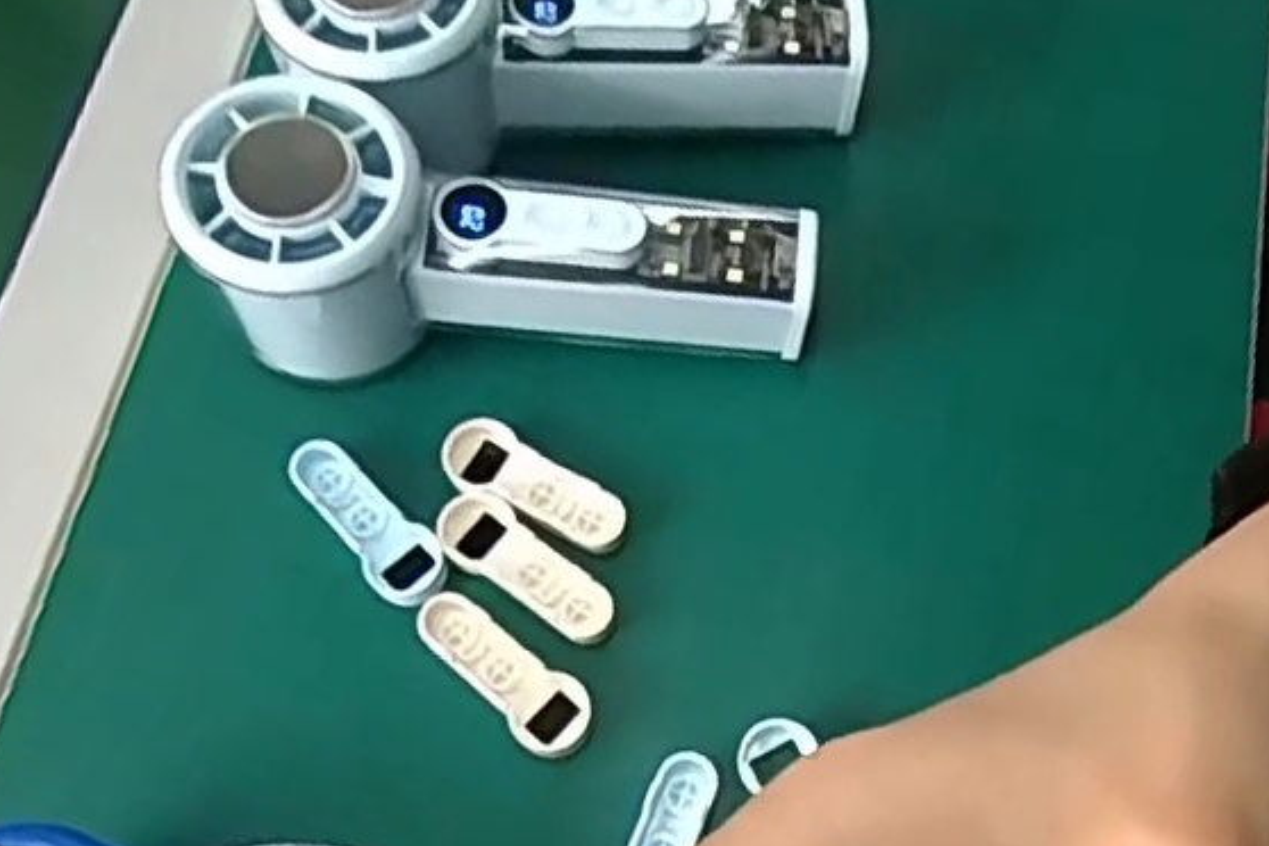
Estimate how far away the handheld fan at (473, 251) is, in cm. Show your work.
Endpoints: (159, 184), (800, 356)
True span ~ 16.6 cm
Span in pixels = sqrt((800 - 159)**2 + (356 - 184)**2) = 664 px
Focal length ~ 1370 px
Depth = focal length * true span / span in pixels = 1370 * 16.6 / 664 = 34.3 cm
